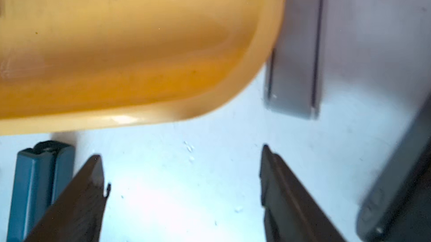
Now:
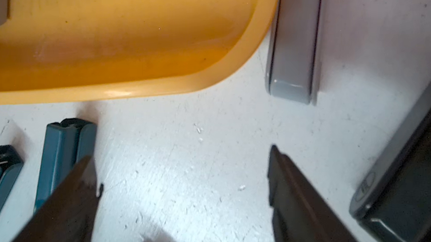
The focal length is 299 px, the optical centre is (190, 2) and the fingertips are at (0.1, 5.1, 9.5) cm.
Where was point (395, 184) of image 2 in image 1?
[407, 205]
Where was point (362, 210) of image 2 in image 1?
[372, 233]
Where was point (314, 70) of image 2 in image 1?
[316, 82]
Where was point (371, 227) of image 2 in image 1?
out of view
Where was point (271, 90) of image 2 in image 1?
[269, 104]
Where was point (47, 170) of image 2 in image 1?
[19, 202]
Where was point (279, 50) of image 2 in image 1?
[278, 61]
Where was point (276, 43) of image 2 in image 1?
[275, 54]
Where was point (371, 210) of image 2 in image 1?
[383, 234]
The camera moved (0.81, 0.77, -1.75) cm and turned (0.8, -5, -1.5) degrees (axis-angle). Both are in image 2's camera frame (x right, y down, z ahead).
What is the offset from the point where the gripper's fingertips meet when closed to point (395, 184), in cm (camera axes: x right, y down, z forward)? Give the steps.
In image 1: (407, 205)
Lens distortion: small
With the camera's turn undone = (407, 205) rotated by (-0.8, 5, 1.5) degrees = (446, 232)
Parallax in x = 446 - 395 = 51 px
Pixels from centre = 446 - 190 = 256 px
Depth = (focal length * move right - pixels from centre * move ahead) / parallax = (299 * 0.81 - 256 * (-1.75)) / 51 = (242.19 - (-448)) / 51 = 690.19 / 51 = 13.5 cm
Right of the camera ≈ 9.3 cm
Down from the camera ≈ 7.7 cm
From the fingertips = (right, down, depth) - fingertips = (9.3, 7.7, 13.5) - (0.1, 5.1, 9.5) = (9.2, 2.6, 4.0) cm
Would closing now pinch that exact spot? no
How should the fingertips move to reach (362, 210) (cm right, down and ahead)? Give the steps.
In image 1: (372, 233)
Lens distortion: small
With the camera's turn undone = (372, 233) rotated by (-0.8, 5, 1.5) degrees = (405, 259)
Parallax in y = 259 - 210 = 49 px
Pixels from centre = 259 - 2 = 257 px
Depth = (focal length * move down - pixels from centre * move ahead) / parallax = (299 * 0.77 - 257 * (-1.75)) / 49 = (230.23 - (-449.75)) / 49 = 679.98 / 49 = 13.9 cm
Right of the camera ≈ 8.1 cm
Down from the camera ≈ 9.1 cm
From the fingertips = (right, down, depth) - fingertips = (8.1, 9.1, 13.9) - (0.1, 5.1, 9.5) = (8.0, 4.0, 4.4) cm
Would closing now pinch that exact spot? no
